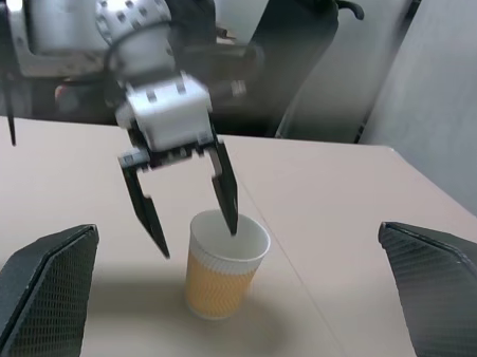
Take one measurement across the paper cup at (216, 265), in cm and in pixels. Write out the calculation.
Actual size ~ 6.2 cm
Edges: (188, 263), (257, 269)
Apparent size = sqrt((257 - 188)**2 + (269 - 263)**2) = 69 px
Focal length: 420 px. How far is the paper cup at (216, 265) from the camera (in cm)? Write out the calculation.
Distance = focal length * actual size / apparent size = 420 * 6.2 / 69 = 37.7 cm
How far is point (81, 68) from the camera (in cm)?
31.2
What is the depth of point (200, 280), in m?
0.38
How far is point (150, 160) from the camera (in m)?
0.30
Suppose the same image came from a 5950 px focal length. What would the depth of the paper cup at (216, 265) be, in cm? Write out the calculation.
Distance = focal length * actual size / apparent size = 5950 * 6.2 / 69 = 534.6 cm
